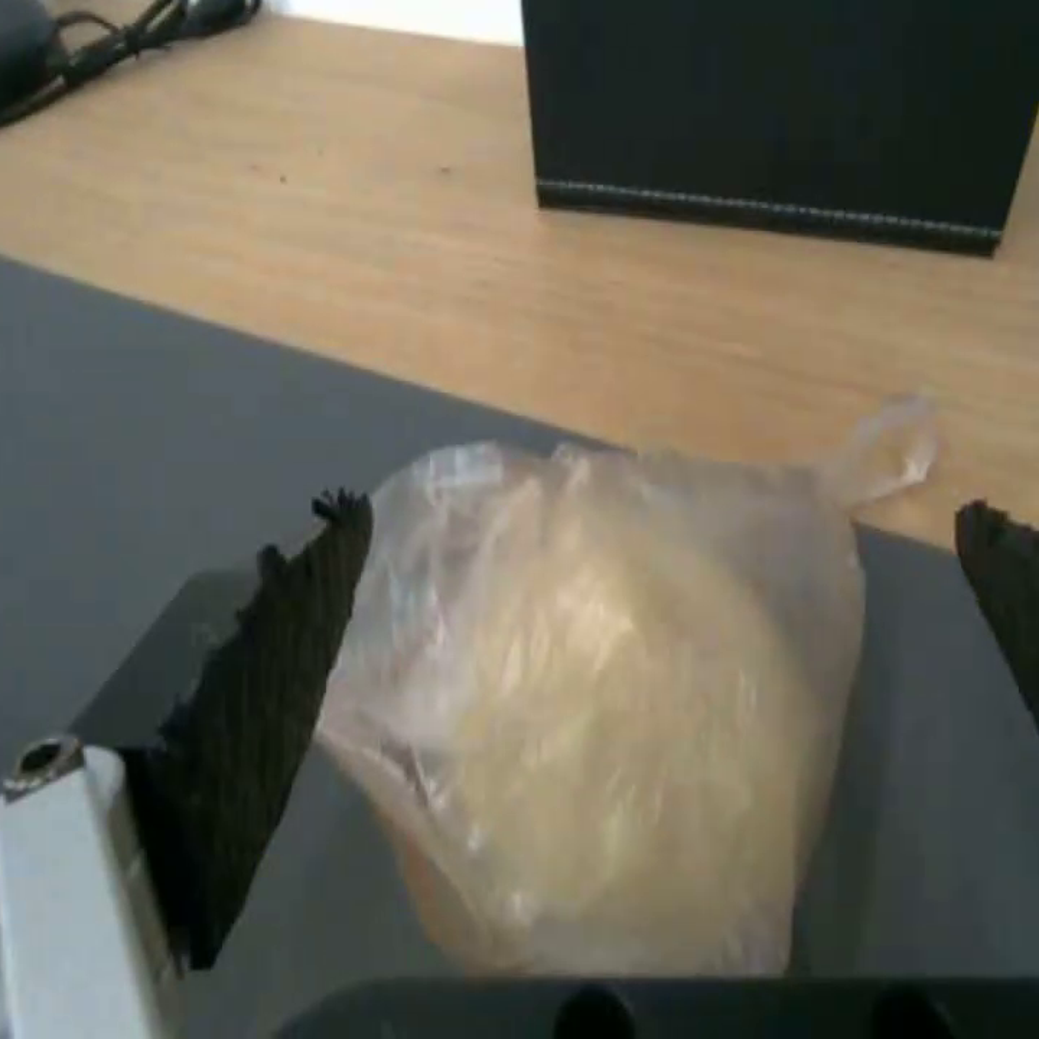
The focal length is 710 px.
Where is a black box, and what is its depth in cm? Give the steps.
Location: (791, 114)
Opposite edges: (531, 127), (1033, 127)
Size in the image = 1033 - 531 = 502 px
Actual size ≈ 19.4 cm
Distance = focal length * actual size / size in the image = 710 * 19.4 / 502 = 27.4 cm
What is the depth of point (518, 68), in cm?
42.4
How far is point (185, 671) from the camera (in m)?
0.076
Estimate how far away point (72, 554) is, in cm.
21.2
